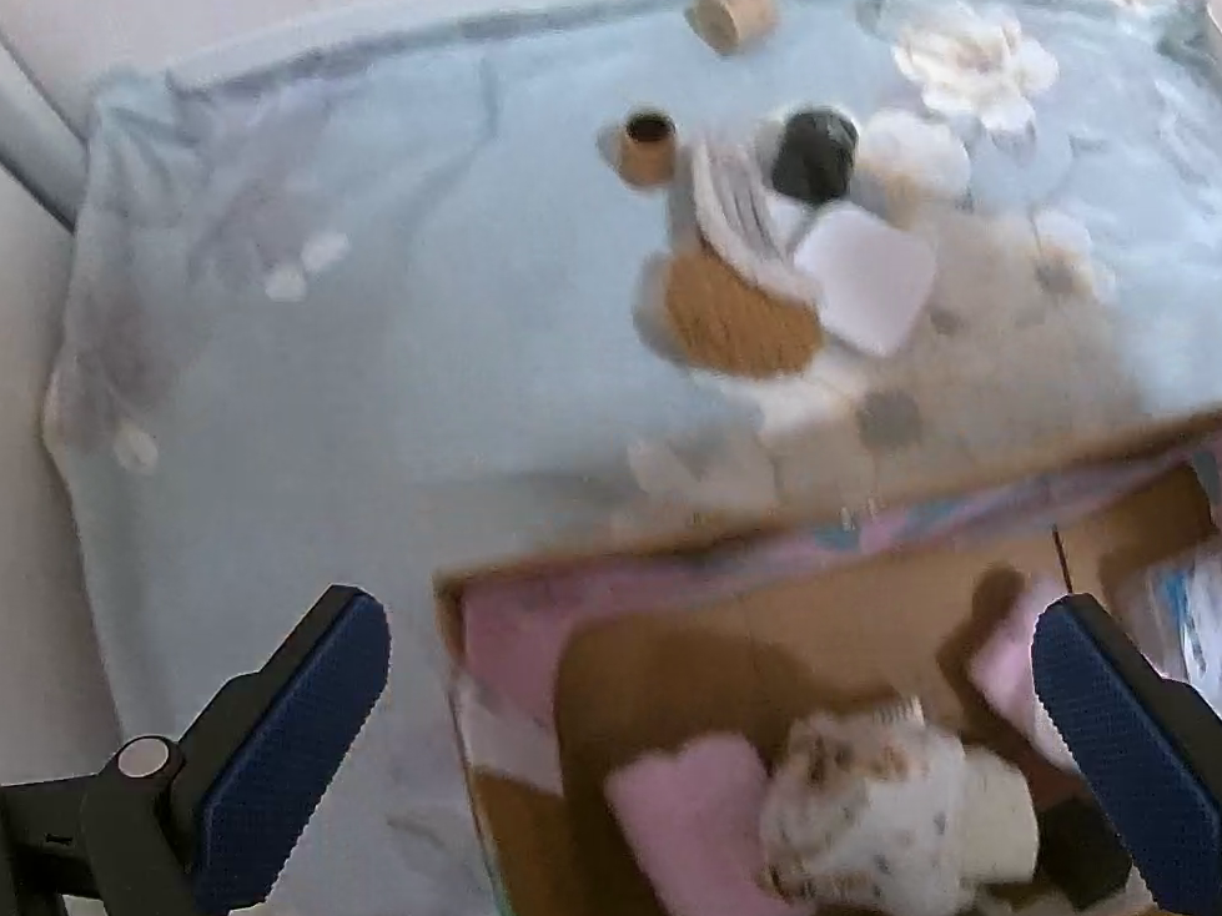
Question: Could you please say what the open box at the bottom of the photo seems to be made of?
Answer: It seems to be made of cardboard.

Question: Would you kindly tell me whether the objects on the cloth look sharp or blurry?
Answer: They look blurry.

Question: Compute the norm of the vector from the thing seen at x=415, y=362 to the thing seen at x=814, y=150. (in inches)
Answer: 7.9 in

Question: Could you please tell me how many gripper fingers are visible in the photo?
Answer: Two gripper fingers are visible.

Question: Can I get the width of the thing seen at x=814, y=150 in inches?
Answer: 1.5 in

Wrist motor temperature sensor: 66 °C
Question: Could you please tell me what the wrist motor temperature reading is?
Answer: The wrist motor temperature reading is 66 °C.

